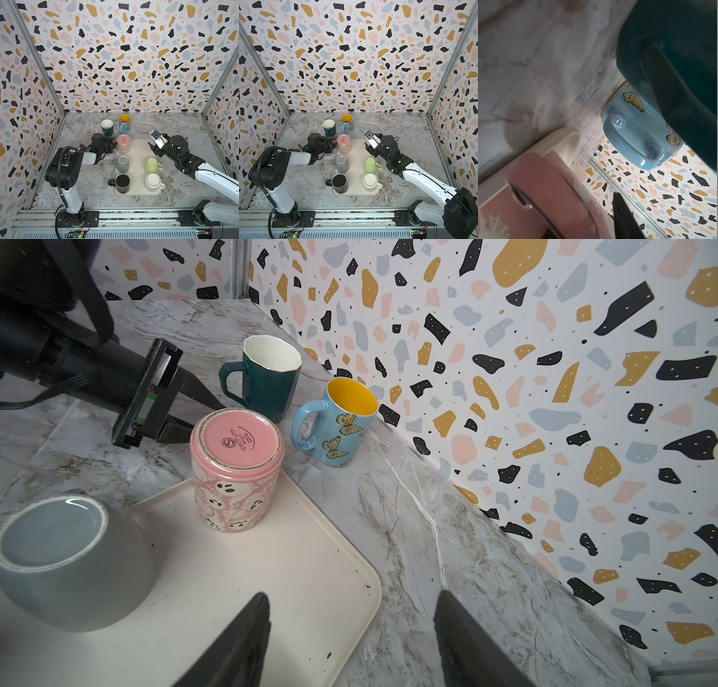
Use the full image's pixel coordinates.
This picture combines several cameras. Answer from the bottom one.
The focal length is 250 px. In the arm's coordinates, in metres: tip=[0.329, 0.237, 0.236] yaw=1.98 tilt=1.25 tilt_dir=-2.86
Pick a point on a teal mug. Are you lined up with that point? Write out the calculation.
Teal mug: pixel (268, 381)
Spot straight below the gripper: (269, 675)
Error right in the image ≈ -0.078 m
Error up in the image ≈ 0.294 m
Image right, in the arm's axes = (cos(yaw), sin(yaw)) = (cos(1.98), sin(1.98)) = (-0.398, 0.917)
Image up, in the arm's axes = (-sin(yaw), cos(yaw)) = (-0.917, -0.398)
Move = error right × image right + error up × image up = -0.078 × (-0.398, 0.917) + 0.294 × (-0.917, -0.398) = (-0.239, -0.189) m
Goal = tip + move = (0.329, 0.237) + (-0.239, -0.189) = (0.090, 0.048) m
Length of the move = √((-0.239)² + (-0.189)²) = 0.305 m
Lined up (within 0.02 m)? 0.305 ≥ 0.02, so no
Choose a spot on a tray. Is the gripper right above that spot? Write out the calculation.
Tray: pixel (279, 589)
Spot straight below the gripper: (269, 675)
Error right in the image ≈ -0.004 m
Error up in the image ≈ 0.073 m
Image right, in the arm's axes = (cos(yaw), sin(yaw)) = (cos(1.98), sin(1.98)) = (-0.398, 0.917)
Image up, in the arm's axes = (-sin(yaw), cos(yaw)) = (-0.917, -0.398)
Move = error right × image right + error up × image up = -0.004 × (-0.398, 0.917) + 0.073 × (-0.917, -0.398) = (-0.065, -0.033) m
Goal = tip + move = (0.329, 0.237) + (-0.065, -0.033) = (0.264, 0.204) m
Length of the move = √((-0.065)² + (-0.033)²) = 0.073 m
Lined up (within 0.02 m)? 0.073 ≥ 0.02, so no
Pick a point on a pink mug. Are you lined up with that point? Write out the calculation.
Pink mug: pixel (236, 478)
Spot straight below the gripper: (269, 675)
Error right in the image ≈ -0.070 m
Error up in the image ≈ 0.122 m
Image right, in the arm's axes = (cos(yaw), sin(yaw)) = (cos(1.98), sin(1.98)) = (-0.398, 0.917)
Image up, in the arm's axes = (-sin(yaw), cos(yaw)) = (-0.917, -0.398)
Move = error right × image right + error up × image up = -0.070 × (-0.398, 0.917) + 0.122 × (-0.917, -0.398) = (-0.084, -0.113) m
Goal = tip + move = (0.329, 0.237) + (-0.084, -0.113) = (0.245, 0.124) m
Length of the move = √((-0.084)² + (-0.113)²) = 0.141 m
Lined up (within 0.02 m)? 0.141 ≥ 0.02, so no
